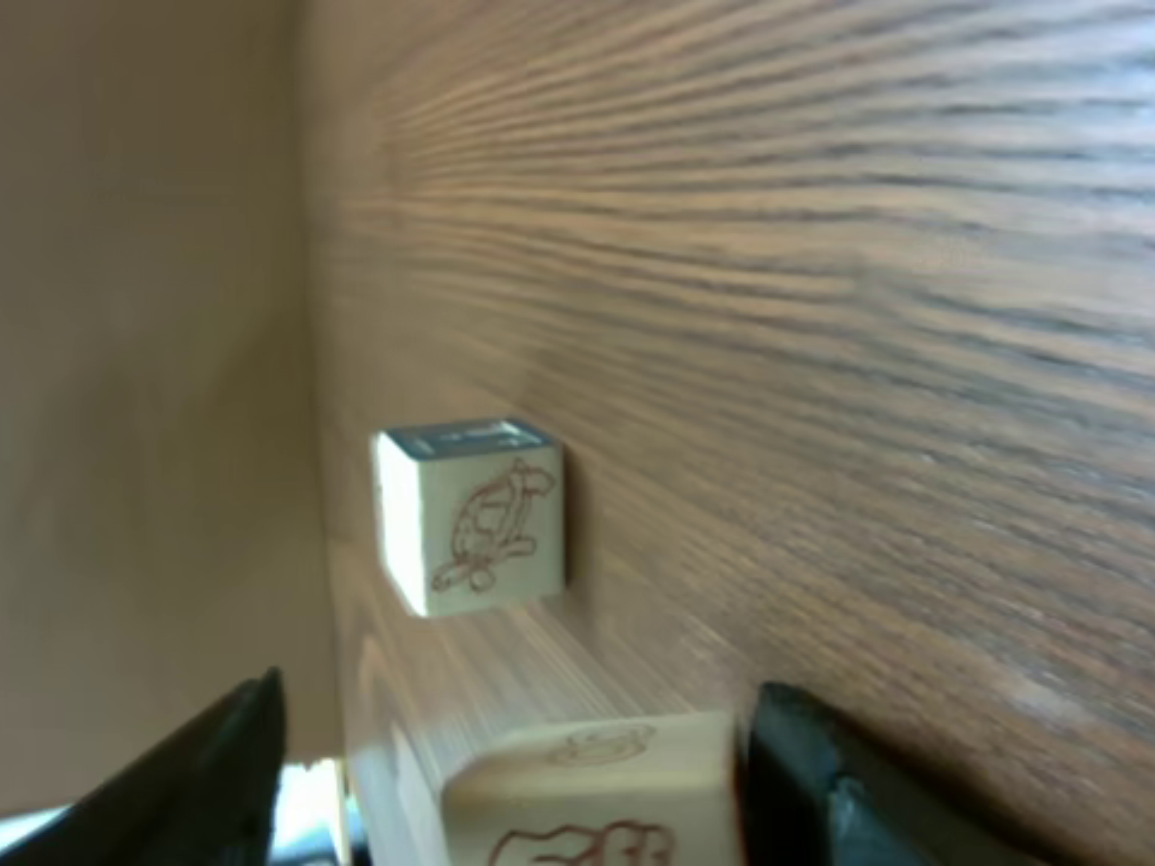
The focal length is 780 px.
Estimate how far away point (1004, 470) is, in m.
0.065
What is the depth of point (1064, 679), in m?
0.062
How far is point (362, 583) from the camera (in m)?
0.413
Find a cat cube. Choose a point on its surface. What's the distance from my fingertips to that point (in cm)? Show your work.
Where the fingertips would meet: pixel (517, 717), depth ≈ 9.5 cm
Cat cube: pixel (470, 472), depth ≈ 13.8 cm
Forward = object depth - fingertip depth = 13.8 - 9.5 = 4.3 cm
Right of the fingertips ≈ -0.8 cm
Down from the fingertips ≈ -2.8 cm
Total distance = √(forward² + right² + down²) = √(4.3² + (-0.8)² + (-2.8)²) = 5.2 cm
